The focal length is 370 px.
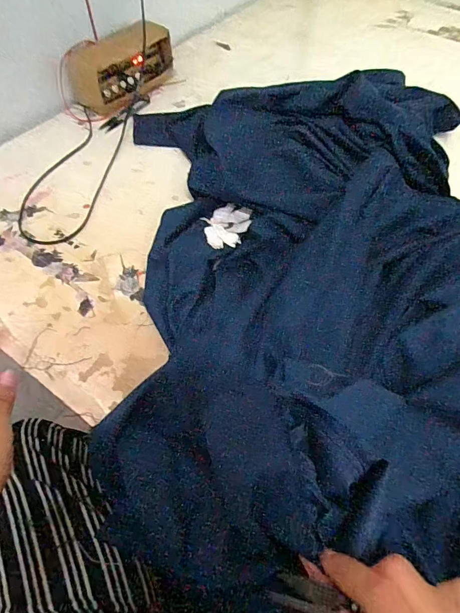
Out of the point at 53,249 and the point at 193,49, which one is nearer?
the point at 53,249

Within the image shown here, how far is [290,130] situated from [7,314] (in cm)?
44.7

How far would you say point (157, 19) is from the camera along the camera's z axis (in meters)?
0.71

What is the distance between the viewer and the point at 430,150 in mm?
496

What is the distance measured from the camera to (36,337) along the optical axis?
0.41 meters

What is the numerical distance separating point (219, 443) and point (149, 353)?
0.12 metres

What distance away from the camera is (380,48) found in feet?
2.48

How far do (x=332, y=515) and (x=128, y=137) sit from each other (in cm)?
58.5

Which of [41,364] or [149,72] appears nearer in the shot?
[41,364]

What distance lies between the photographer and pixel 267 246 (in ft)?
1.49

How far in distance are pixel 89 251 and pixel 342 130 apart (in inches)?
15.05

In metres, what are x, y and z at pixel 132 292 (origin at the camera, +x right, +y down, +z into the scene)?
(-0.117, -0.017, 0.446)

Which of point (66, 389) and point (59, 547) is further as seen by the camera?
point (59, 547)

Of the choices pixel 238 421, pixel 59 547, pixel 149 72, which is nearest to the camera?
pixel 238 421

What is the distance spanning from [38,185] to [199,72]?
1.258ft

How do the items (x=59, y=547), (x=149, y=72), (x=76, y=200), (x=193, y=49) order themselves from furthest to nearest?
1. (x=193, y=49)
2. (x=149, y=72)
3. (x=76, y=200)
4. (x=59, y=547)

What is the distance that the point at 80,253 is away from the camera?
18.72 inches

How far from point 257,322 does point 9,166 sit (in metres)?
0.46

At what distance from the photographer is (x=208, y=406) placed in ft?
1.23

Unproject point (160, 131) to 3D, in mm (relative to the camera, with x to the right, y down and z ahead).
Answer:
(-109, -274, 585)

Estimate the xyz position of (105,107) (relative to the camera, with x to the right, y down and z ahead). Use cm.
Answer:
(-20.8, -33.3, 62.7)

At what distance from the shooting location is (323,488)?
13.32 inches

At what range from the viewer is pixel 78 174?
1.813ft
